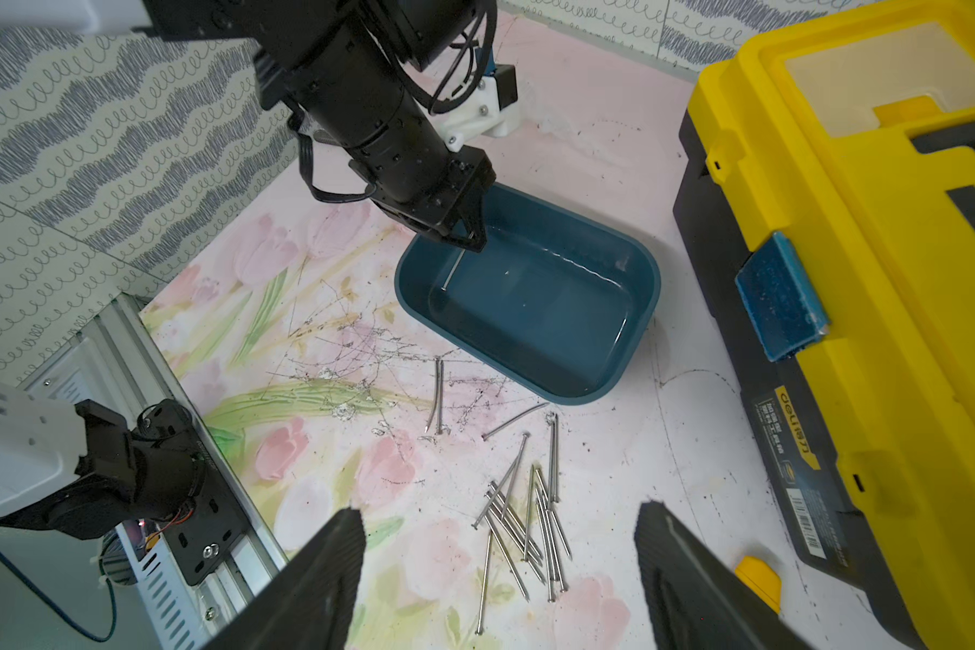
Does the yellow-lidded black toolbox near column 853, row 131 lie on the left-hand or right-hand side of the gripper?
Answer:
right
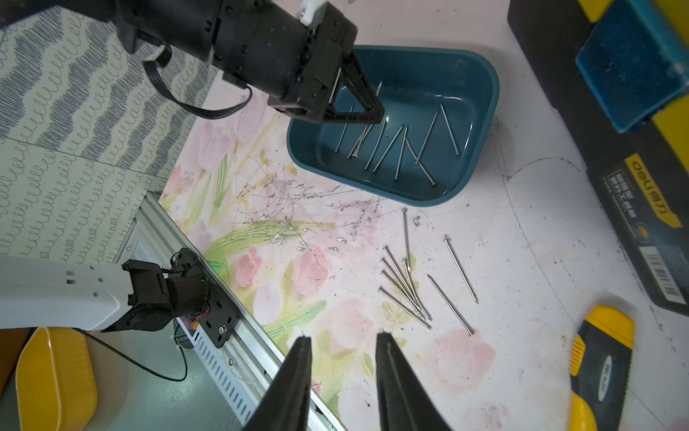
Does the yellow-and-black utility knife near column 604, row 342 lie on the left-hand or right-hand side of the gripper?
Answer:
right
